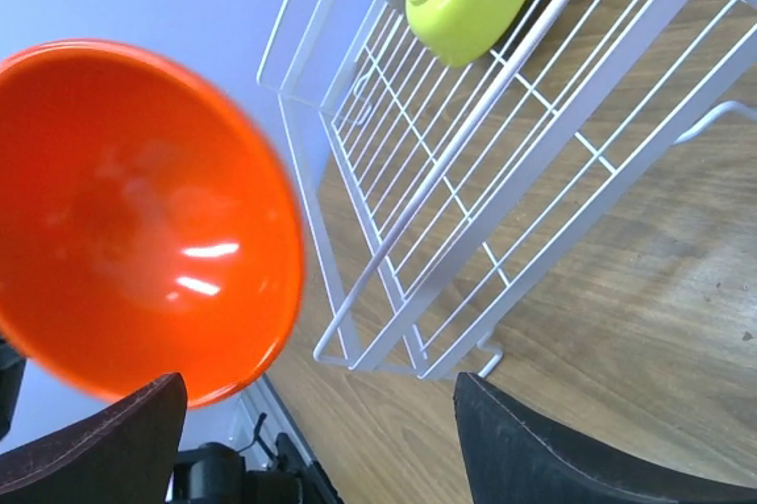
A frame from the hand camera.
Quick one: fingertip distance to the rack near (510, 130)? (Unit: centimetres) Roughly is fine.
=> 33 cm
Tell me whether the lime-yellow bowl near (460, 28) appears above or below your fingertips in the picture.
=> above
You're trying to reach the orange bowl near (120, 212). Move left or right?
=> left
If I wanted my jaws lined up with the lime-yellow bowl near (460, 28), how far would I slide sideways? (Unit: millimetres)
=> right by 94 mm
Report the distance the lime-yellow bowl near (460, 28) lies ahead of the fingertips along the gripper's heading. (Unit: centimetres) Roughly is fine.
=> 31 cm
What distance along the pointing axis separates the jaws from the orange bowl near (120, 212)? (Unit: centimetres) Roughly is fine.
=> 7 cm
